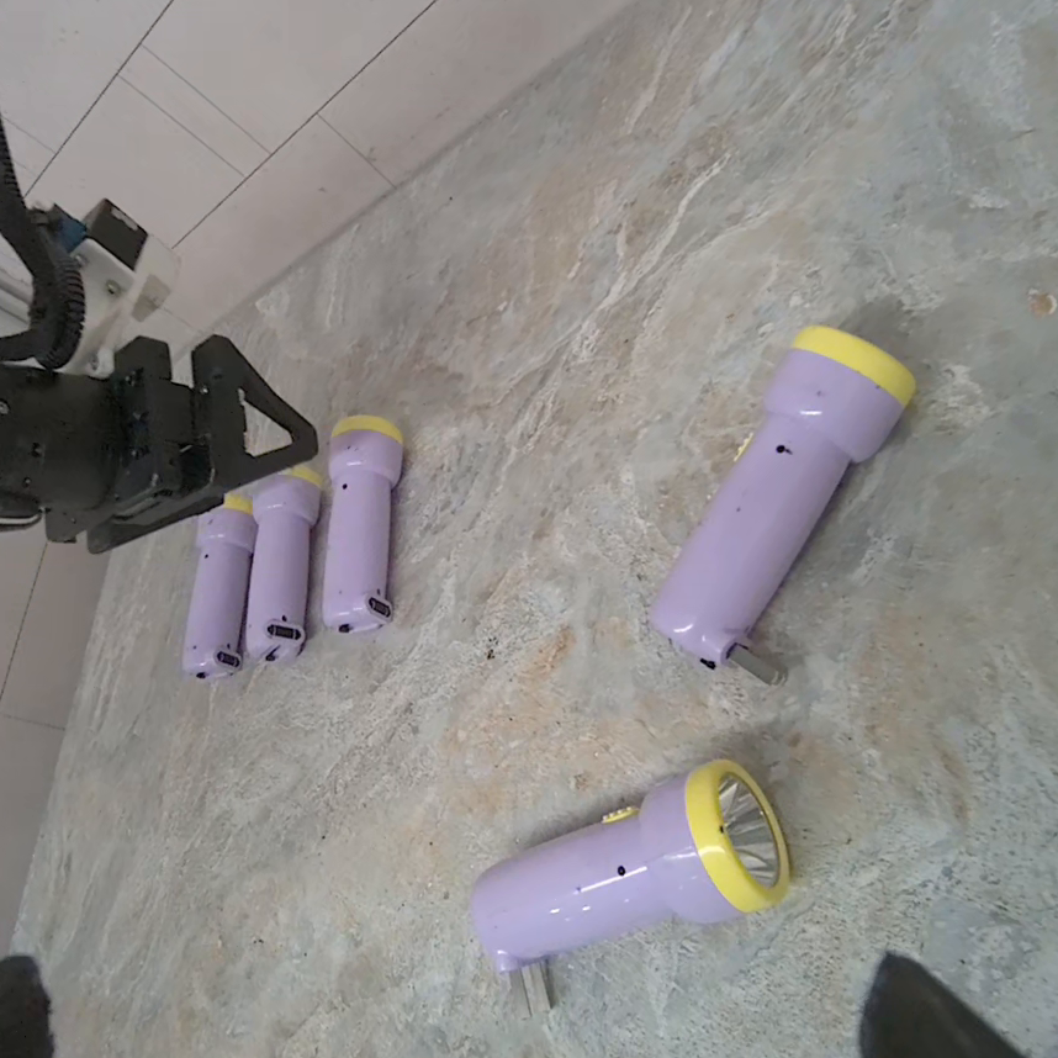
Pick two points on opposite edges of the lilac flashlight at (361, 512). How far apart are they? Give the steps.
Real size ≈ 12.9 cm
Opposite edges: (354, 631), (368, 416)
Size in the image = √((368 - 354)² + (631 - 416)²) = 215 px
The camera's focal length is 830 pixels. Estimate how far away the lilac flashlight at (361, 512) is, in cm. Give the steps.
Depth = focal length × real size / size in the image = 830 × 12.9 / 215 = 49.8 cm
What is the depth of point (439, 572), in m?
0.477
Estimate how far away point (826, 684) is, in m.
0.303
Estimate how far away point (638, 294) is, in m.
0.440
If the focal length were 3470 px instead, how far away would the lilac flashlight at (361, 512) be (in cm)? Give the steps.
Depth = focal length × real size / size in the image = 3470 × 12.9 / 215 = 208.2 cm
